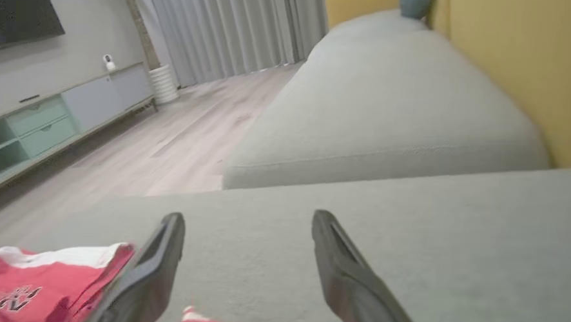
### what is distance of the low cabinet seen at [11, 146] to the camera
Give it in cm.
181.6 cm

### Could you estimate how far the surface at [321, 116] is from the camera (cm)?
68.2 cm

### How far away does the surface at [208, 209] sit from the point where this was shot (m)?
0.418 m

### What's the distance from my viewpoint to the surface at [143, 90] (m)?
2.976 m

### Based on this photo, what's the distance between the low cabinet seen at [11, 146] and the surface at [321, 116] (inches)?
84.0 in

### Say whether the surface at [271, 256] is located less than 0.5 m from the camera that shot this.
yes

